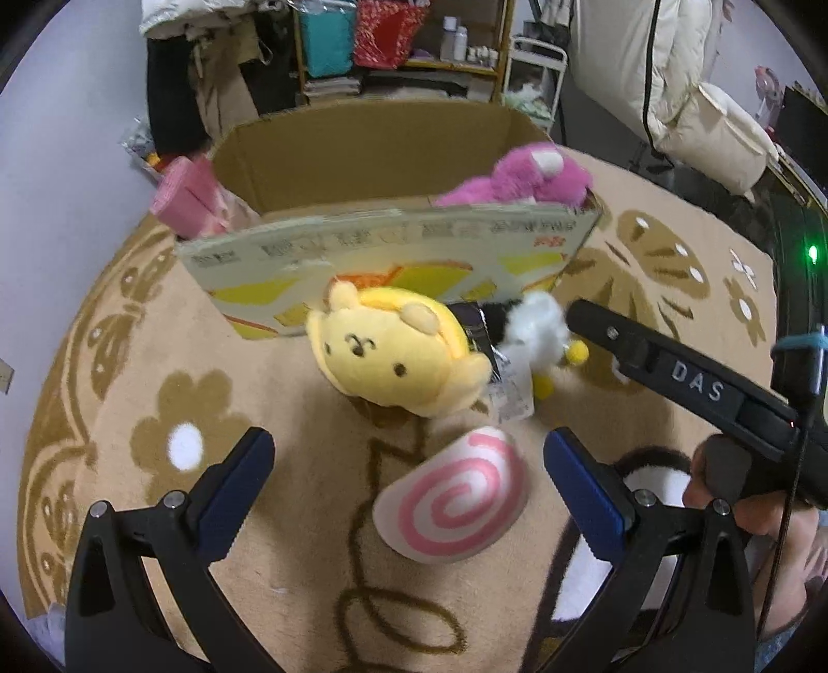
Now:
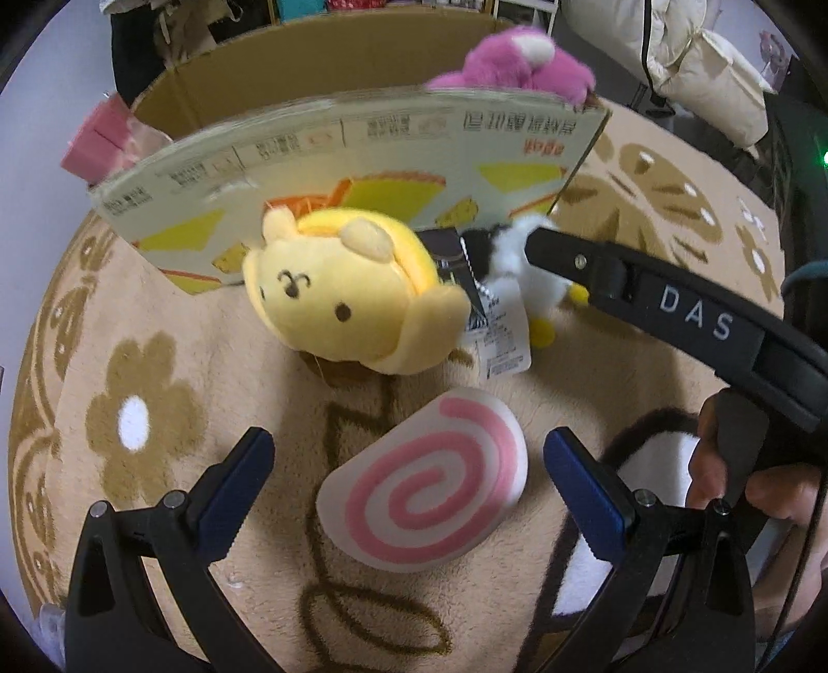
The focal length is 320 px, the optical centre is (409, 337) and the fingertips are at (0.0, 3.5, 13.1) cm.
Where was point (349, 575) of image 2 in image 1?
[382, 580]
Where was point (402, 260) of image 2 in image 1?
[444, 333]
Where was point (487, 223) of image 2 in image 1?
[503, 299]
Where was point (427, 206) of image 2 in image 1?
[456, 285]
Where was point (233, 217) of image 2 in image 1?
[304, 283]
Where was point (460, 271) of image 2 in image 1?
[482, 339]
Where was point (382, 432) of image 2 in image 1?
[416, 463]
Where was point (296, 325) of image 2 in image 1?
[357, 377]
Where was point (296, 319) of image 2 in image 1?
[358, 372]
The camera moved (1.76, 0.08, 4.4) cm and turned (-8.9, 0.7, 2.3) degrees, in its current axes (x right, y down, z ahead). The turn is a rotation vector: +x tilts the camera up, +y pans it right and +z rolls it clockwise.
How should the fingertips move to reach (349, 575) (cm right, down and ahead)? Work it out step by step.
In image 1: (382, 580)
Lens distortion: too large to triangulate
Depth ≈ 12.5 cm
Right of the camera ≈ -3.0 cm
Down from the camera ≈ 11.9 cm
Offset = (right, down, depth) − fingertips = (-3.0, 11.9, 12.5) − (0.0, 3.5, 13.1) = (-3.0, 8.4, -0.6) cm
If I closed now, would that point be between the fingertips? no
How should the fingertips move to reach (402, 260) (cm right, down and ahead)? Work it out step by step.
In image 1: (444, 333)
Lens distortion: small
Corrected for the turn = (444, 333) rotated by (8.9, -0.7, -2.3) degrees = (439, 281)
Parallax in x = 439 − 402 = 37 px
Pixels from centre = 439 − 409 = 30 px
Depth = (focal length × move right − pixels from centre × move ahead) / parallax = (320 × 1.76 − 30 × 4.4) / 37 = (563.2 − 132) / 37 = 431.2 / 37 = 11.7 cm
Right of the camera = (x − centre x) × depth / focal length = (402 − 409) × 11.7 / 320 = -0.3 cm
Down from the camera = (y − centre y) × depth / focal length = (260 − 337) × 11.7 / 320 = -2.8 cm
Offset = (right, down, depth) − fingertips = (-0.3, -2.8, 11.7) − (0.0, 3.5, 13.1) = (-0.3, -6.3, -1.4) cm
If I closed now, would that point be between the fingertips? no
